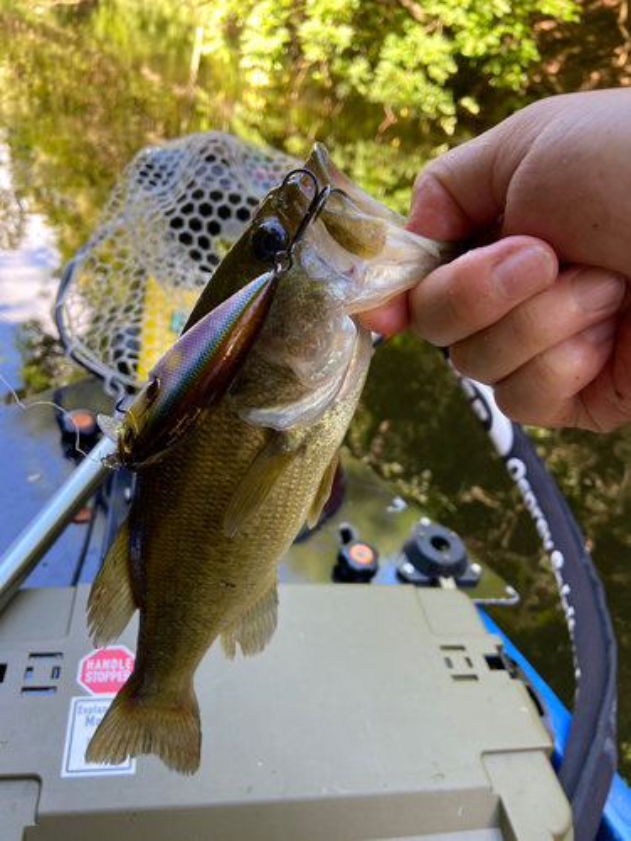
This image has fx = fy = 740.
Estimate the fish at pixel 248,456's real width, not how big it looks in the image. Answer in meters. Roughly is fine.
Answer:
approximately 0.06 metres
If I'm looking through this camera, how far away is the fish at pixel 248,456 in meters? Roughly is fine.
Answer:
approximately 0.32 metres
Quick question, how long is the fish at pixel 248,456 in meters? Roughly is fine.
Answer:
approximately 0.27 metres
